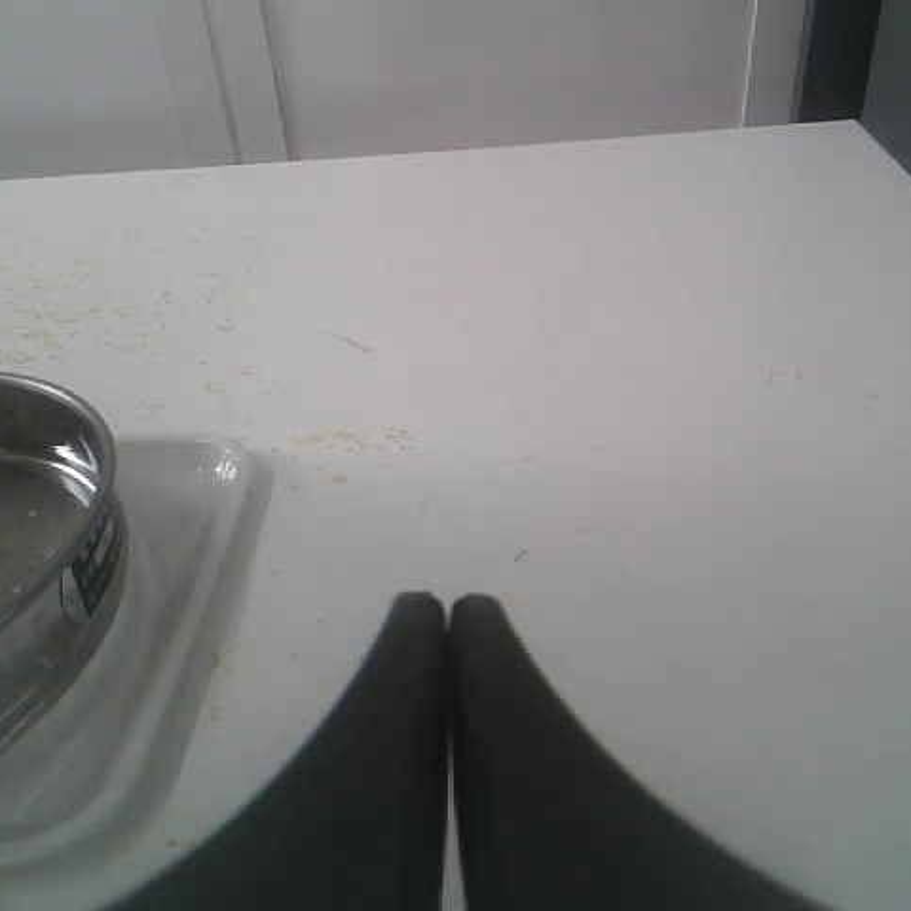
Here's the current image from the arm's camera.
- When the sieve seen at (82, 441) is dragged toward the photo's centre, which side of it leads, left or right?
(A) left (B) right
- B
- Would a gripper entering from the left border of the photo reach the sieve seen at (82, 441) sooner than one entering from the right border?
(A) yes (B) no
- A
